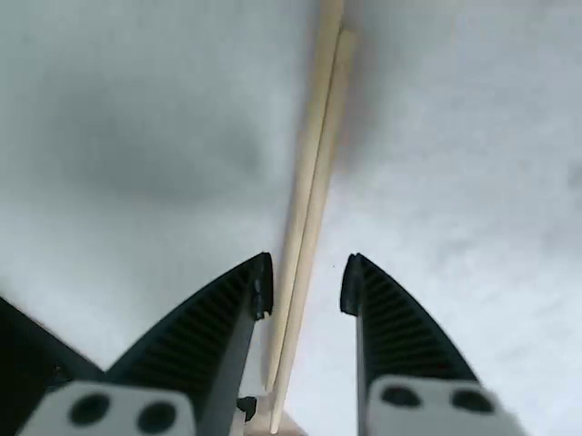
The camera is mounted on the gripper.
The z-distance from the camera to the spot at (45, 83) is 5 inches.
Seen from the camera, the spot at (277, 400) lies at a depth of 8 inches.
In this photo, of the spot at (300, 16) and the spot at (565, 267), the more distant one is the spot at (565, 267).
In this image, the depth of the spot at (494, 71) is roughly 5 inches.
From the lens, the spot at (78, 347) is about 7 inches away.
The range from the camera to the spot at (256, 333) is 7 inches.
